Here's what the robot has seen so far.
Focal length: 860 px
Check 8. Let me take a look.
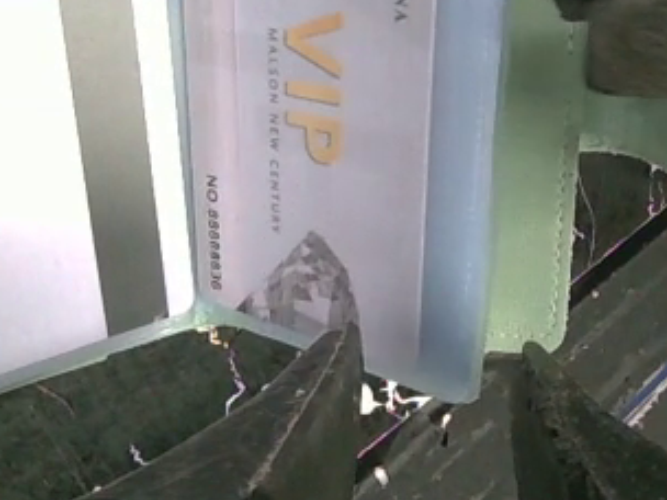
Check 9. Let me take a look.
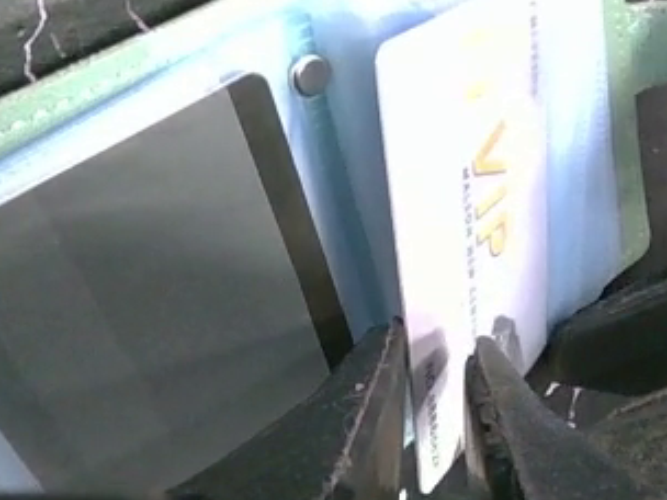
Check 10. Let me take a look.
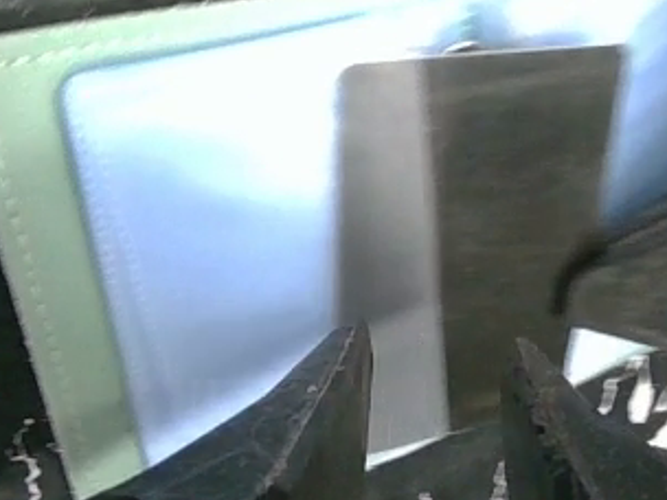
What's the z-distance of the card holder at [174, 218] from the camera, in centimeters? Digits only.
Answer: 14.0
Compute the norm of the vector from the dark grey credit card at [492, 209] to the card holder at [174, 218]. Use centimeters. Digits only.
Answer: 5.6
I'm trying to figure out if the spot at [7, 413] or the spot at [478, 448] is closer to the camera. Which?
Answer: spot at [7, 413]
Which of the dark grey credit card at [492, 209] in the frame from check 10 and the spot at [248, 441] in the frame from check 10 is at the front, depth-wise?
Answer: spot at [248, 441] in the frame from check 10
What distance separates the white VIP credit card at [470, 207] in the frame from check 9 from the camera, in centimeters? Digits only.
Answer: 15.3
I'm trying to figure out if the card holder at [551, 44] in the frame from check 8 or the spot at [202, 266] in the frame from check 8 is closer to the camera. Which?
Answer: card holder at [551, 44] in the frame from check 8
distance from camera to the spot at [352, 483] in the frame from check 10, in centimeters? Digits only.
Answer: 12.3
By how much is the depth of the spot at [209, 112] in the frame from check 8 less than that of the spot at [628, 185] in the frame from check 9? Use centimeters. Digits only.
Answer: 3.4
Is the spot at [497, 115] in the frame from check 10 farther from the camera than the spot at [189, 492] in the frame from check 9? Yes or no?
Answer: yes
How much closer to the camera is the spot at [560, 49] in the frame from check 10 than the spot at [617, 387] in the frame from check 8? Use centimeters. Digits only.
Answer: 17.0
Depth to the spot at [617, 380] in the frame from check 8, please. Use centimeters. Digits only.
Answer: 31.2
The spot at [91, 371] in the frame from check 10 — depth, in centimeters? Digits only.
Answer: 15.0
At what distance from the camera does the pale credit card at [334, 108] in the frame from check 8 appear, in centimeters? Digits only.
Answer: 14.5
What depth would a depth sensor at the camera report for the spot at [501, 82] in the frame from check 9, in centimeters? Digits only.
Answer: 15.3
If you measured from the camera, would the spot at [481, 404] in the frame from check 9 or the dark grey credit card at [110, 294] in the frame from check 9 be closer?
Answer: spot at [481, 404] in the frame from check 9
